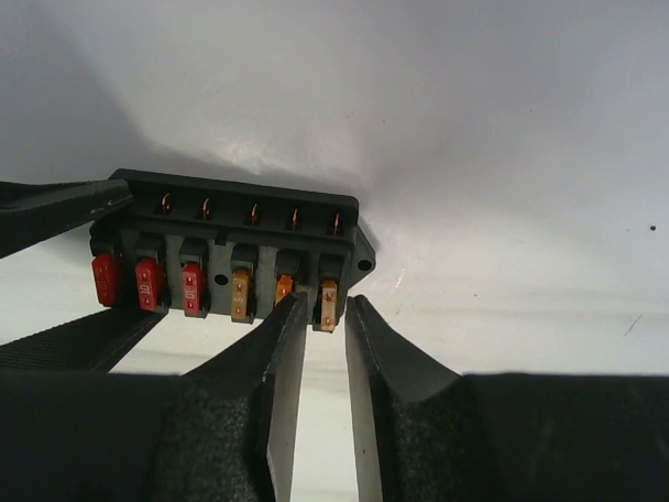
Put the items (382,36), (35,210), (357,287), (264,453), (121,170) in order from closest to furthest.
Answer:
(264,453) < (35,210) < (382,36) < (121,170) < (357,287)

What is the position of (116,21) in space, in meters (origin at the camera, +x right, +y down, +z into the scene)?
(-0.071, -0.074, 0.138)

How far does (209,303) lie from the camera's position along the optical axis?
15.8 centimetres

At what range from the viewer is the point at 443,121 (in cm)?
15.0

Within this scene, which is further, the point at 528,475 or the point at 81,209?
the point at 81,209

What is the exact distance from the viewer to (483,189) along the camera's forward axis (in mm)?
163

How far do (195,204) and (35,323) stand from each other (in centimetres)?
13.5

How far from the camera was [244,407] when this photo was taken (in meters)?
0.052

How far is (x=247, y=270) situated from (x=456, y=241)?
0.085 m

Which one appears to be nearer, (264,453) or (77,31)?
(264,453)

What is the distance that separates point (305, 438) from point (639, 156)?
8.77 inches

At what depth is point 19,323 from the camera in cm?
22.0

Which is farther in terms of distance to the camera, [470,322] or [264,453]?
[470,322]

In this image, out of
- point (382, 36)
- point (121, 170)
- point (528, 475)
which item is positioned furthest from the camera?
point (121, 170)

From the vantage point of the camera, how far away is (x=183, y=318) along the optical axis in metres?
0.211

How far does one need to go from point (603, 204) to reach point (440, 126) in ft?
0.234

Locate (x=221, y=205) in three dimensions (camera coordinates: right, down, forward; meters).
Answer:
(-0.040, -0.016, 0.153)

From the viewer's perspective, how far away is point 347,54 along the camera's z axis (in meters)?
0.139

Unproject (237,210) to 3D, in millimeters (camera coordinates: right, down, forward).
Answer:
(-34, -14, 152)

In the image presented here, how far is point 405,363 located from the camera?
8.5 cm

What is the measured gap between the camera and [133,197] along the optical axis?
0.149 meters

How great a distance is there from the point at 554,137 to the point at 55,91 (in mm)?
177

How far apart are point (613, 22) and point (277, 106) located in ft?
0.354
